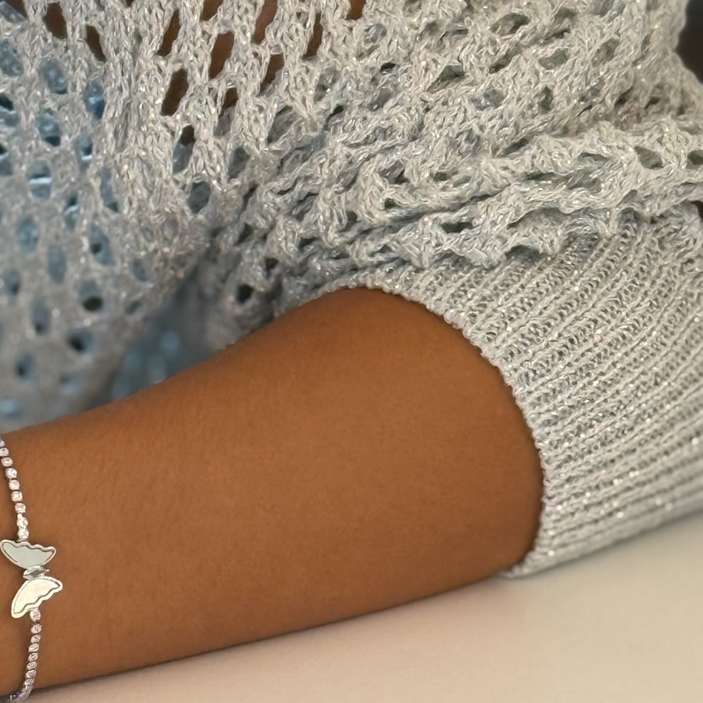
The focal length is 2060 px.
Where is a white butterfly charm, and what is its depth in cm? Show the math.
Position in the image: (31, 574)
Endpoints: (25, 540), (34, 607)
Span in pixels = √((34 - 25)² + (607 - 540)²) = 68 px
Real span ≈ 1.5 cm
Distance = focal length × real span / span in pixels = 2060 × 1.5 / 68 = 45.4 cm
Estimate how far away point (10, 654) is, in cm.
45.7
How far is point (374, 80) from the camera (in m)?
0.511
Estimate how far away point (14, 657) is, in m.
0.457
